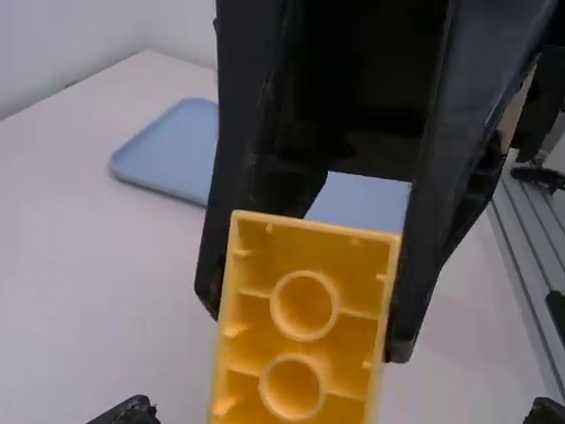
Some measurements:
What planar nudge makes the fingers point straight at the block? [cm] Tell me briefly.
0.8 cm left and 2.3 cm up.
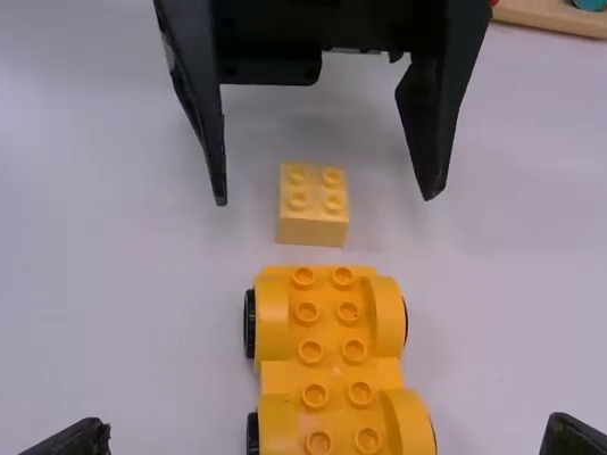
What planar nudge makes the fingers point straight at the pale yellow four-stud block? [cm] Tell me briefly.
0.6 cm left and 1.2 cm up.
